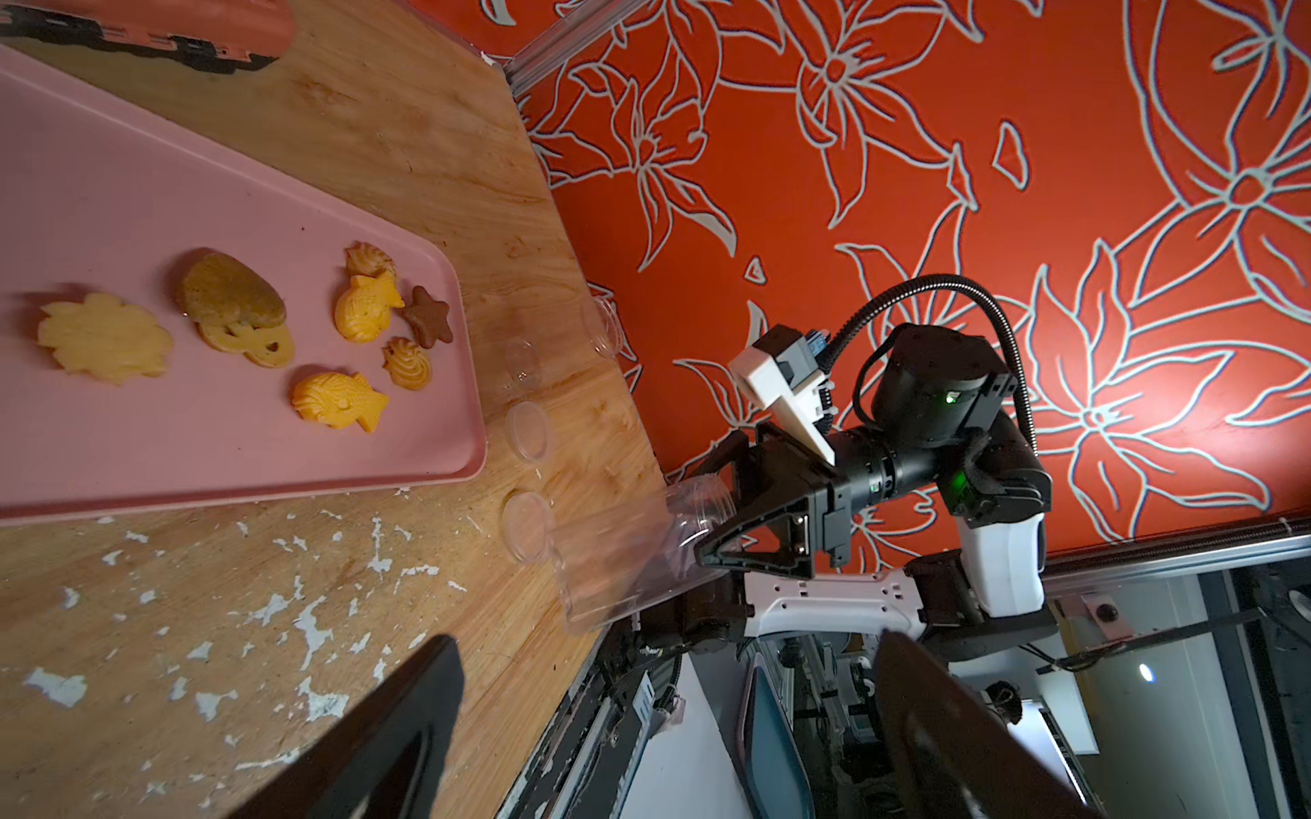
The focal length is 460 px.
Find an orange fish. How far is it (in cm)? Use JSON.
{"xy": [334, 399], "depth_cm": 31.1}
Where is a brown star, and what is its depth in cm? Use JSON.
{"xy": [425, 314], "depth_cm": 40.1}
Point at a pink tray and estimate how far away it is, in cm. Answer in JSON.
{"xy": [120, 192], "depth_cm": 25.3}
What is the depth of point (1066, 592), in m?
0.69
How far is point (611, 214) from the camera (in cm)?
80.0
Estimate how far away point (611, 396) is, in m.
0.71
